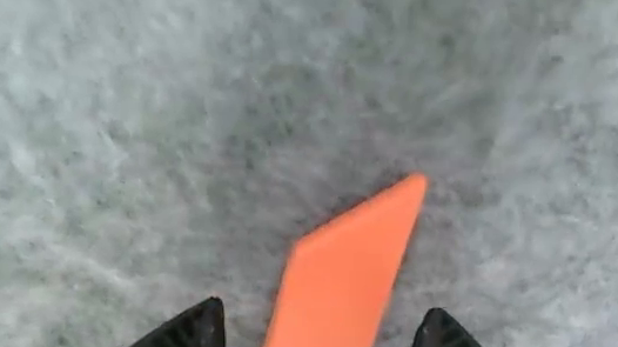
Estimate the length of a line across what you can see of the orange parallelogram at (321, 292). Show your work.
True size ≈ 2.7 cm
Opposite edges: (282, 279), (383, 313)
Apparent size = √((383 - 282)² + (313 - 279)²) = 107 px
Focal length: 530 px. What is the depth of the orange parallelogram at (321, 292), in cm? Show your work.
Distance from the camera = focal length × true size / apparent size = 530 × 2.7 / 107 = 13.4 cm
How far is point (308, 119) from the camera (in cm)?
12.7
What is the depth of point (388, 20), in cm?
12.1
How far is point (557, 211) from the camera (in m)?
0.135
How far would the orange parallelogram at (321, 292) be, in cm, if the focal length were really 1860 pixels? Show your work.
Distance from the camera = focal length × true size / apparent size = 1860 × 2.7 / 107 = 46.9 cm
